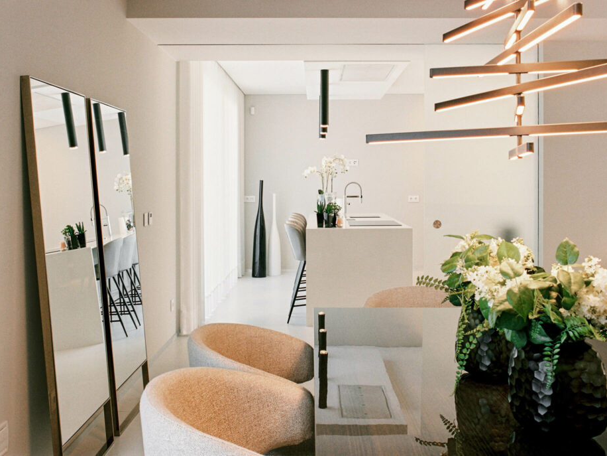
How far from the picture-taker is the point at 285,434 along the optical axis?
1.66 m

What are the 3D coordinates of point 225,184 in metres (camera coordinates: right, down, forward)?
(-0.97, -0.55, 7.03)

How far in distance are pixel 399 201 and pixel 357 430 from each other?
293 inches

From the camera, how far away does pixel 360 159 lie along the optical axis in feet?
27.7

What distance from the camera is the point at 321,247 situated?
490cm

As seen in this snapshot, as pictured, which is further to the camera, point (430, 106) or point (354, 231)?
point (354, 231)

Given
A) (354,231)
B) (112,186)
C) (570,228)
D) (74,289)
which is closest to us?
(74,289)

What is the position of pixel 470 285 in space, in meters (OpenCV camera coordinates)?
(0.44, 0.15, 1.46)

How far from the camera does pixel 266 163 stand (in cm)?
851

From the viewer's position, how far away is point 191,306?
16.3 ft

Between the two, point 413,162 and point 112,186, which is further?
point 413,162

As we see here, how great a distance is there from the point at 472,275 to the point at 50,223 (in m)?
1.85

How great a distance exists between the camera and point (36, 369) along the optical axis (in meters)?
2.40

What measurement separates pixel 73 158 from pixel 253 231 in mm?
5905

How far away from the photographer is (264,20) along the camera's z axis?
138 inches

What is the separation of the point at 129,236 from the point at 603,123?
2692 mm

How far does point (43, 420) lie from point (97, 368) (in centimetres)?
38

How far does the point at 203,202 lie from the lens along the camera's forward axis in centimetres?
547

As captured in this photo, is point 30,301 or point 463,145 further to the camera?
point 463,145

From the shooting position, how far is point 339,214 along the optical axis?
17.7ft

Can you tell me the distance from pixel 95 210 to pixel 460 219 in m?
2.56

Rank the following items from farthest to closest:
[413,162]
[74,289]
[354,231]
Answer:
[413,162]
[354,231]
[74,289]

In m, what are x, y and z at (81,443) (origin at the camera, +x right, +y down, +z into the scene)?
(-1.10, 1.07, 2.82)
